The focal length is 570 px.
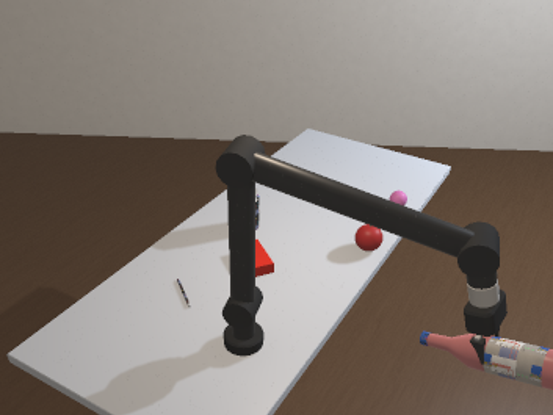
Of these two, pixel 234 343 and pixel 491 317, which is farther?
pixel 234 343

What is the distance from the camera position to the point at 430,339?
121.4cm

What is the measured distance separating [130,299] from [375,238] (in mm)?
695

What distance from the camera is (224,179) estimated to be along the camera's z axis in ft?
3.481

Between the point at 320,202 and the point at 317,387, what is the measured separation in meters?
1.526

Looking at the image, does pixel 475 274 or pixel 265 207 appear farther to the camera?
pixel 265 207

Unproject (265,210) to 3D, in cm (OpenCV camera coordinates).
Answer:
(-3.5, 1.0, 183.5)

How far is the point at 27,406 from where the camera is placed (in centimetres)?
224.5

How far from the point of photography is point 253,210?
1.118 metres

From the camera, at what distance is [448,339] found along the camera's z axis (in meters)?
1.191

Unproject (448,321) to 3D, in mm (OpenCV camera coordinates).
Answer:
(840, 556, 2718)

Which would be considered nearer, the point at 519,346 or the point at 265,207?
the point at 519,346

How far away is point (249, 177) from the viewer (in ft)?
3.422

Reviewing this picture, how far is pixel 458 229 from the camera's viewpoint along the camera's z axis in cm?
102.0

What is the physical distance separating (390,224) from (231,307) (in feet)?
1.360

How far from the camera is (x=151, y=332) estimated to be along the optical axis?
1357 millimetres

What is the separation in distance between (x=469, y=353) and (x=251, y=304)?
0.468 metres

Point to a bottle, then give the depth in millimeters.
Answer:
(511, 359), 1078 millimeters
